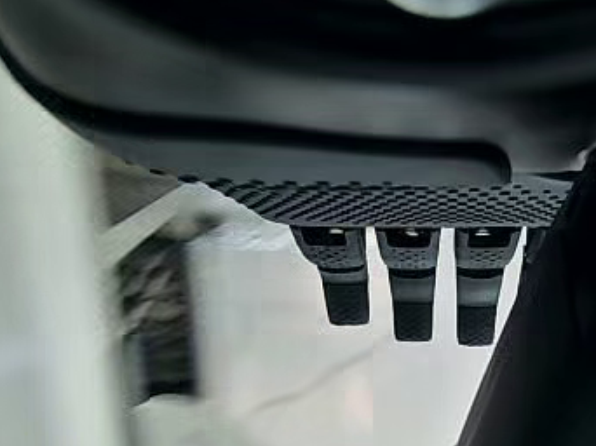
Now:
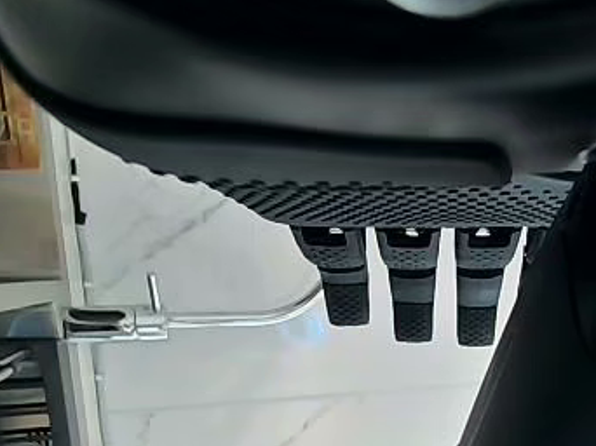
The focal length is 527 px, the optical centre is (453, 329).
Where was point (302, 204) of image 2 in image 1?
on the gripper
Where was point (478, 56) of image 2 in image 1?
on the gripper
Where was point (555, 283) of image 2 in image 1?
on the gripper
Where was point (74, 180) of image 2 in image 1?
hidden
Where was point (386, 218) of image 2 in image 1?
on the gripper
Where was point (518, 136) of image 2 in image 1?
on the gripper
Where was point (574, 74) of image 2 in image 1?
on the gripper
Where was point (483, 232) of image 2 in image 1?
on the gripper
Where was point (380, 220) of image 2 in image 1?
on the gripper
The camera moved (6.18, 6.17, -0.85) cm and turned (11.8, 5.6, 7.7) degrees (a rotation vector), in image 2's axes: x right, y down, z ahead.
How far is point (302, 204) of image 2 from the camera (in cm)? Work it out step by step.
Same point in image 1: it moves with the camera, so can't triangulate
Depth: about 9.5 cm
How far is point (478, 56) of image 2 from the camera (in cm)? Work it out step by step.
Same point in image 1: it moves with the camera, so can't triangulate
Depth: about 5.3 cm
